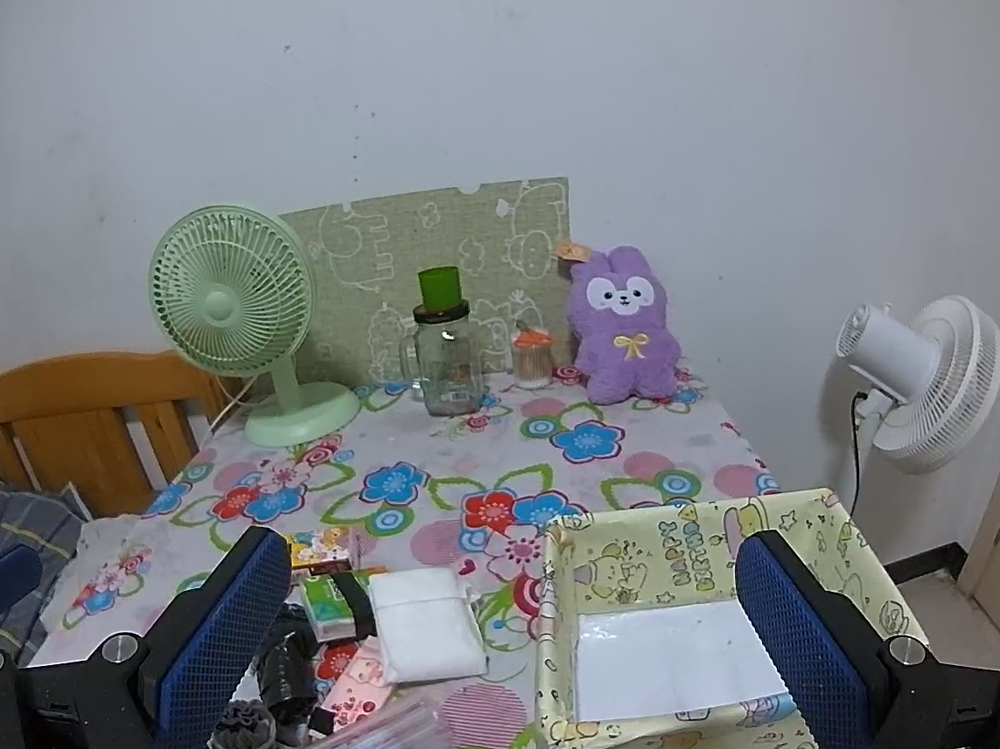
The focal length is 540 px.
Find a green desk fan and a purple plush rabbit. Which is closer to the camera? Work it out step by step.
Green desk fan: at (232, 288), depth ≈ 54.5 cm
Purple plush rabbit: at (615, 308), depth ≈ 68.8 cm
Depths: 54.5 < 68.8
Closer to the camera: green desk fan
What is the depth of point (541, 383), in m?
0.76
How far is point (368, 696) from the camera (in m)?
0.30
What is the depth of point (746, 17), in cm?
61.7
